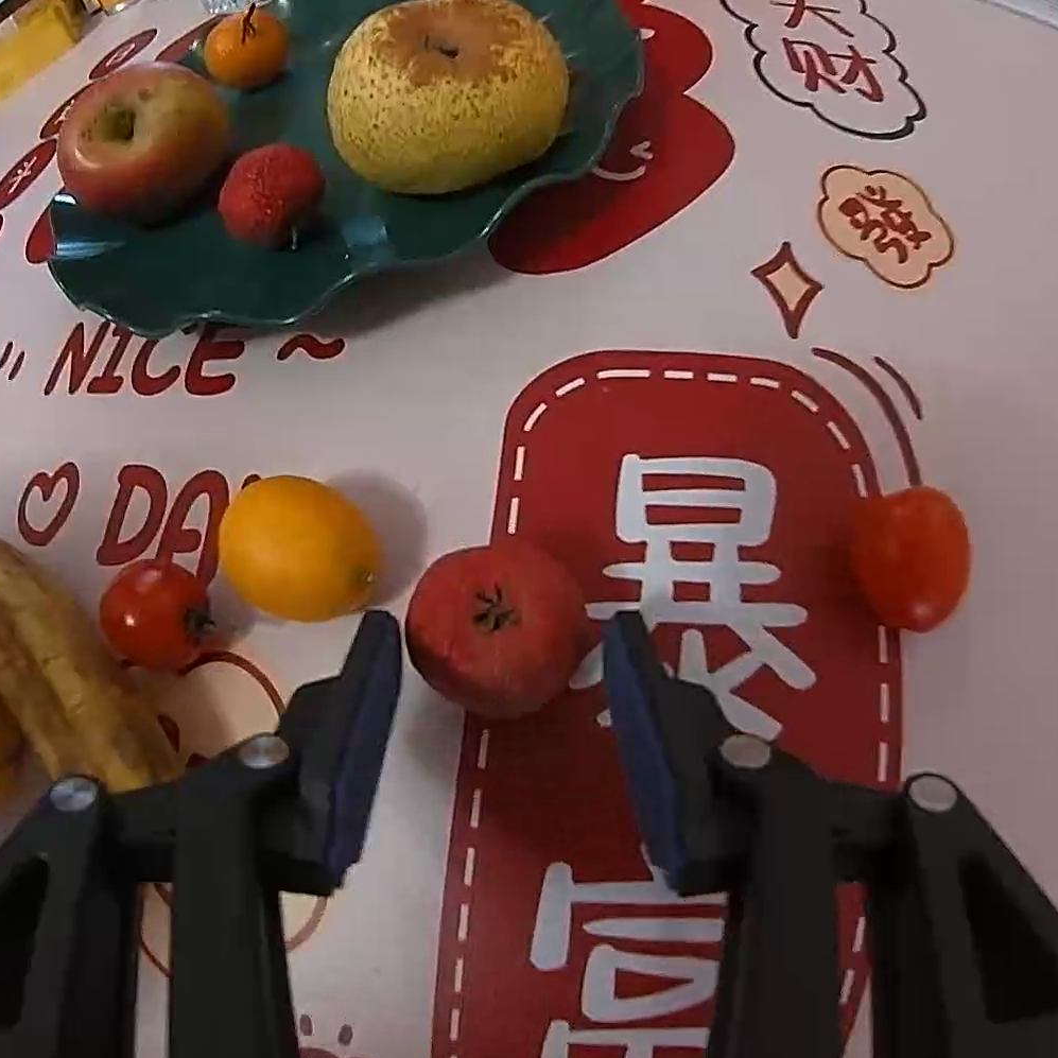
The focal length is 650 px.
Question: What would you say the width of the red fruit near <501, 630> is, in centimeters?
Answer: 3.3

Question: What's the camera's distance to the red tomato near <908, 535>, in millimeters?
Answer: 112

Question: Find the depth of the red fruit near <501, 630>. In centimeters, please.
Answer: 11.0

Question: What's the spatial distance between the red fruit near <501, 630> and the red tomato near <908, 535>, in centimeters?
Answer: 8.3

